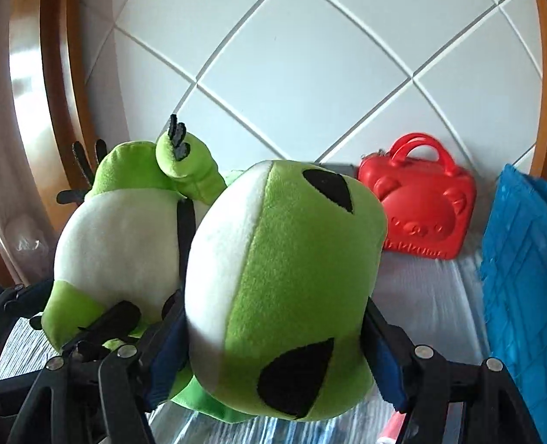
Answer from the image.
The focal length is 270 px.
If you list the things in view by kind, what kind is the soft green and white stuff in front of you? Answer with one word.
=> Plush
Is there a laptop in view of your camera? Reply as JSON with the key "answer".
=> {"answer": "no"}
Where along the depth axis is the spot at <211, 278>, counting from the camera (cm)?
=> 8.9 centimetres
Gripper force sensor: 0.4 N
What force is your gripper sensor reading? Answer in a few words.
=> It reads 0.4 N
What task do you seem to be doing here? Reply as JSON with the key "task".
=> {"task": "grasping a green and white plush toy"}
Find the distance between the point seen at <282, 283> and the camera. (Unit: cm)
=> 8.5 centimetres
